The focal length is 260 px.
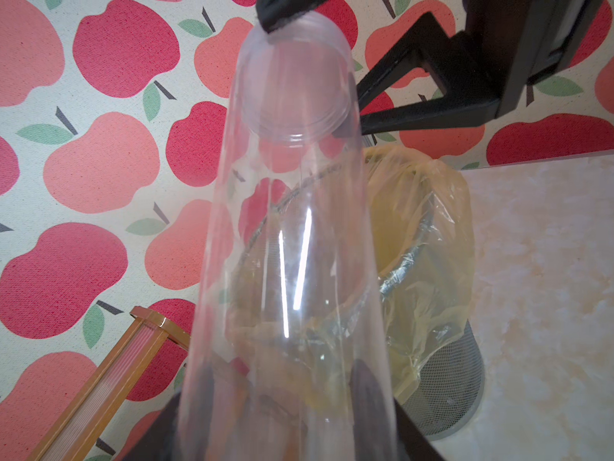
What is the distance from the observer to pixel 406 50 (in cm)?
13.7

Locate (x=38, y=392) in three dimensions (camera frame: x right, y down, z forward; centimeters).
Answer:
(-42.1, 23.7, 36.5)

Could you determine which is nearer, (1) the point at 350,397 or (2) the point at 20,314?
(1) the point at 350,397

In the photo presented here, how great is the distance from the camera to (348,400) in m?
0.066

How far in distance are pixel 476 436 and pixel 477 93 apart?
35.5 centimetres

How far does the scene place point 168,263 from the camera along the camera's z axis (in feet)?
1.588

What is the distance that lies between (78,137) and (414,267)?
53.3 cm

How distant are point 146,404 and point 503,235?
2.266 ft

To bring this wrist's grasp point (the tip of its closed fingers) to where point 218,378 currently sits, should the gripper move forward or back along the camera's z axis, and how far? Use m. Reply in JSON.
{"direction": "back", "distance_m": 0.034}

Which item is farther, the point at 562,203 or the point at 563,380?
the point at 562,203

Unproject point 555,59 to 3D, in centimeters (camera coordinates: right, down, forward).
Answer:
(8.1, -5.3, 9.3)

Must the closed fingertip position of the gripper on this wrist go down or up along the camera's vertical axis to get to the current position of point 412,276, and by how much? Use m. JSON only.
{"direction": "up", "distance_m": 0.021}

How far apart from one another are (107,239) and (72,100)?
225 millimetres

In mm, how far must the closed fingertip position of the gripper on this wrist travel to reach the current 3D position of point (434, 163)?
198

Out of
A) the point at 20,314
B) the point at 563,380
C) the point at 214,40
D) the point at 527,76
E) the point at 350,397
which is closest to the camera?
the point at 350,397

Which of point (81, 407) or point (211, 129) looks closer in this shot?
point (81, 407)

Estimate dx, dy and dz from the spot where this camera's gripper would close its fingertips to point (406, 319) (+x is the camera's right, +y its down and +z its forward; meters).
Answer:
(0.076, 0.008, 0.089)

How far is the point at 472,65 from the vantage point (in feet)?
0.400

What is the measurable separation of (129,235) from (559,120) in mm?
817

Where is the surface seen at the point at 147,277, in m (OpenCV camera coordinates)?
(-0.304, 0.083, 0.460)

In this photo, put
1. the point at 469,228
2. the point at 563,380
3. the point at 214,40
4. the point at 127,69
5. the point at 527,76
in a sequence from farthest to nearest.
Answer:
the point at 214,40 → the point at 127,69 → the point at 563,380 → the point at 469,228 → the point at 527,76

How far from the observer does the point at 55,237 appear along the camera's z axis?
37.6cm

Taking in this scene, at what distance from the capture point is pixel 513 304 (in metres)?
0.386

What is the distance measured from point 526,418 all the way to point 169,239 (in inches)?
22.24

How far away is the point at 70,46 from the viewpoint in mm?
386

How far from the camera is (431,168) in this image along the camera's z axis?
0.221 meters

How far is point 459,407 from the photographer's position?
12.31 inches
